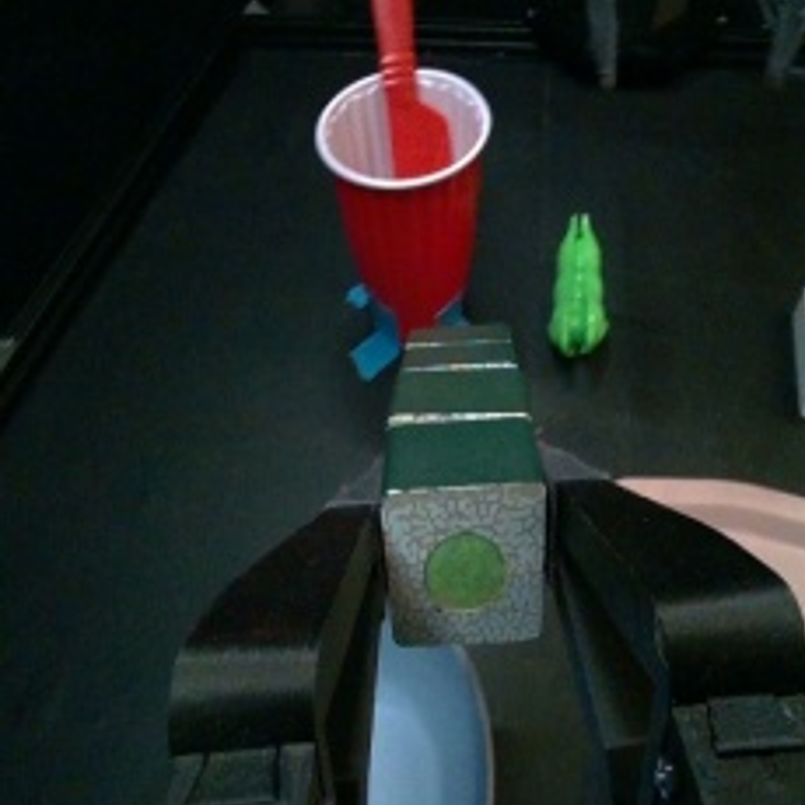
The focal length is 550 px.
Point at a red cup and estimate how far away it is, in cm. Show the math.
Pixel: (411, 239)
Opposite edges: (345, 220), (481, 175)
Apparent span = √((481 - 345)² + (220 - 175)²) = 143 px
True span ≈ 8.0 cm
Depth = focal length × true span / apparent span = 550 × 8.0 / 143 = 30.8 cm
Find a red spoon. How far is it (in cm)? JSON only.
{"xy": [421, 138], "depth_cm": 34.0}
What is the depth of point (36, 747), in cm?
26.6
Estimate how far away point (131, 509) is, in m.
0.329
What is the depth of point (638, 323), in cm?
38.2
